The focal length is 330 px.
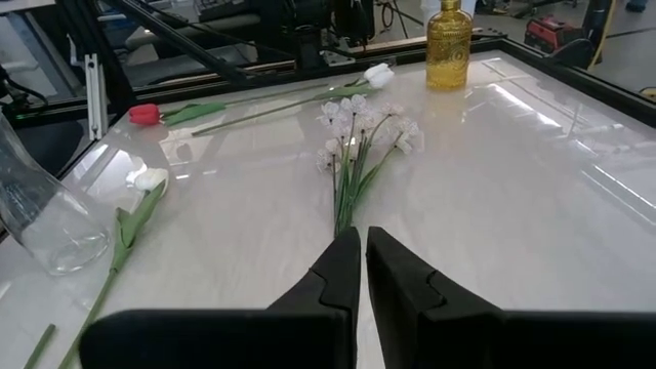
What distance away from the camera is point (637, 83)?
2.28 meters

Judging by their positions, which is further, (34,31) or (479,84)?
(34,31)

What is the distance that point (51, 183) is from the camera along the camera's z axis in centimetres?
28.2

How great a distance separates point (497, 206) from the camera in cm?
30.1

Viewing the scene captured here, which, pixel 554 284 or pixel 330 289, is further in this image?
pixel 554 284

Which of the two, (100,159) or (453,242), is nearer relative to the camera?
(453,242)

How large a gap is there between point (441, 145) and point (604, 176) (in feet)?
0.52

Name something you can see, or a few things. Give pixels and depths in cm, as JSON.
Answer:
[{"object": "glossy white table", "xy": [533, 194], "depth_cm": 30.7}, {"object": "white tulip", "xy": [149, 180], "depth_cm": 36.7}, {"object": "amber bottle", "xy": [448, 31], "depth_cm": 47.5}, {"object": "red tulip", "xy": [145, 114], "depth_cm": 54.7}]

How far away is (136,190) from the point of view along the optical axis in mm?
370

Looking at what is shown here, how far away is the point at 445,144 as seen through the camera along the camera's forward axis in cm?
39.7

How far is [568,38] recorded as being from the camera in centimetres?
222.8

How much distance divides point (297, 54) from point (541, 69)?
42.0 centimetres

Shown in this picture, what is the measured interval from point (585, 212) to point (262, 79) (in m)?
0.55

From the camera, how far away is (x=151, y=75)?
2.322 ft

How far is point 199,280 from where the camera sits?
276 millimetres

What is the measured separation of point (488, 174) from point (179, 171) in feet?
1.20

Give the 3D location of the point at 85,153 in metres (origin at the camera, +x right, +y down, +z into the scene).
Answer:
(-0.382, -0.052, 0.505)

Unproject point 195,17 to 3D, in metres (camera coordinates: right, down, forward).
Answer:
(-0.390, -0.477, 0.927)
